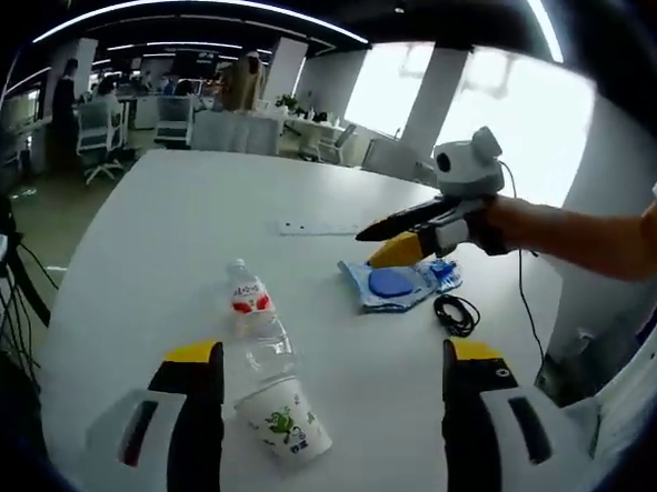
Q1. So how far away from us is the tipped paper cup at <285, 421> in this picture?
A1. 6.2 inches.

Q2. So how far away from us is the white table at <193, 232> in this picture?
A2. 16.2 inches.

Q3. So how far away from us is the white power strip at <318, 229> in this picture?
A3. 22.3 inches.

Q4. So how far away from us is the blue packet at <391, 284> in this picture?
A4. 17.6 inches.

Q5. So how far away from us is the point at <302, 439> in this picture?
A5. 5.9 inches.

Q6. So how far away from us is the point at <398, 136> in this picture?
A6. 121.3 inches.

